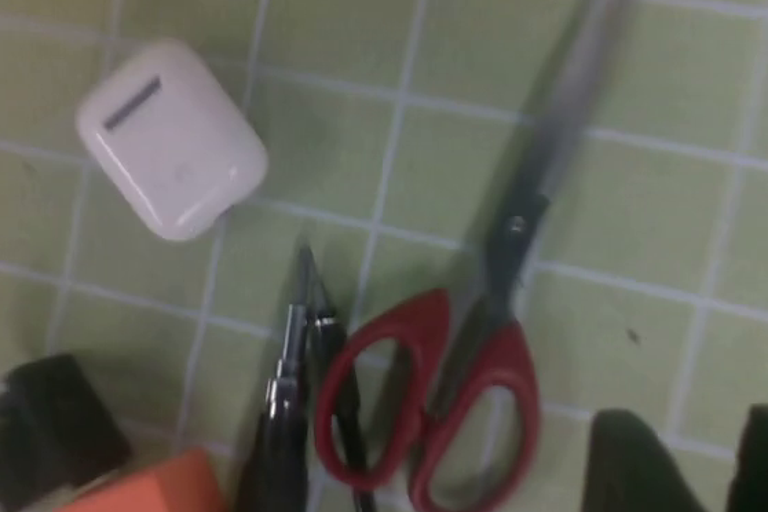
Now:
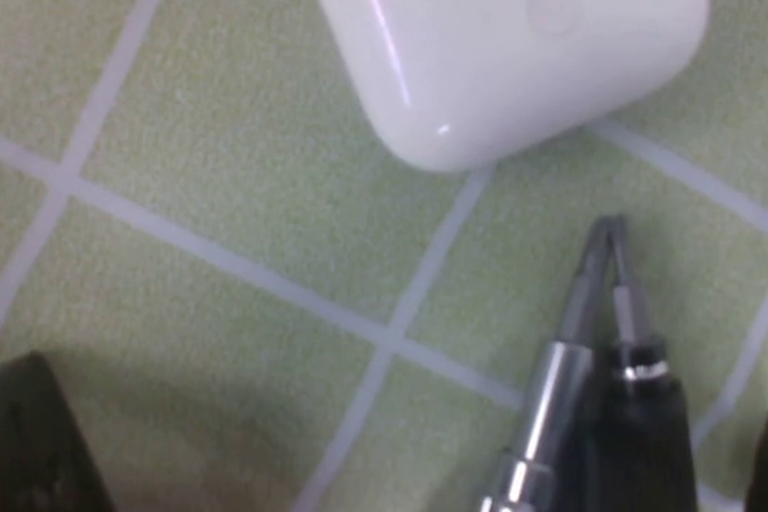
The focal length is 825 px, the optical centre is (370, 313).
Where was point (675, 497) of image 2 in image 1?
on the gripper
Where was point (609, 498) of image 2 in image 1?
on the gripper
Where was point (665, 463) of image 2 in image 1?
on the gripper
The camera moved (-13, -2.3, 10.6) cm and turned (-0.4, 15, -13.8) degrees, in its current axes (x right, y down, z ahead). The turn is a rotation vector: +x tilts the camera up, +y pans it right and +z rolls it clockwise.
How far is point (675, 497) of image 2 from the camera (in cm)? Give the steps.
In image 1: it moves with the camera, so can't triangulate
Depth by eye: about 9.0 cm
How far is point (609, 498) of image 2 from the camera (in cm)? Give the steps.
In image 1: it moves with the camera, so can't triangulate
Depth by eye: about 9.0 cm
